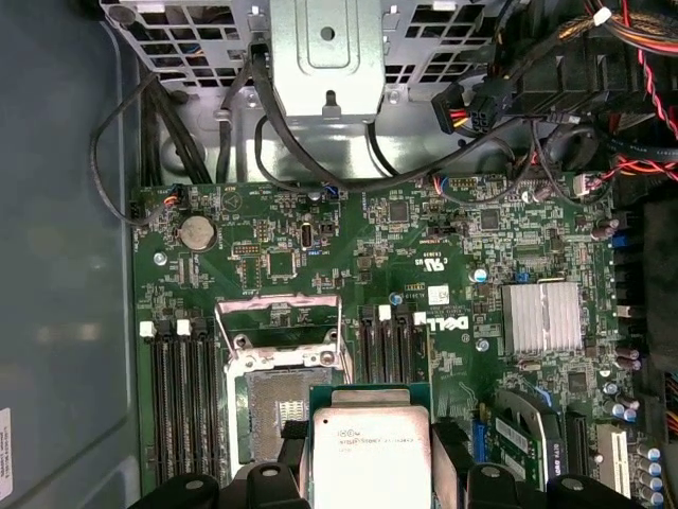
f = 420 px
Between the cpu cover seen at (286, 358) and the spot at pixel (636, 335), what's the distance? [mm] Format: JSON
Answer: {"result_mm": 220}
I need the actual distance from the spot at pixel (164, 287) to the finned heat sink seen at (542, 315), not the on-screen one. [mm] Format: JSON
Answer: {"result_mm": 230}
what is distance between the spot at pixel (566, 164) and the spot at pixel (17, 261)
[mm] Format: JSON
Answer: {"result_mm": 302}
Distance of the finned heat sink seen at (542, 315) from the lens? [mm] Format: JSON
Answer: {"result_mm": 255}
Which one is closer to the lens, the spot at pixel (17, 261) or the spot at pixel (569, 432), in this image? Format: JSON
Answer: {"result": "spot at pixel (17, 261)"}
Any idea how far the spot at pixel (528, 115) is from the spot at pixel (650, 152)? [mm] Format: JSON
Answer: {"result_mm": 68}
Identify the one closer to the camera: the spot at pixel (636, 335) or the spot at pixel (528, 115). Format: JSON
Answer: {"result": "spot at pixel (528, 115)"}
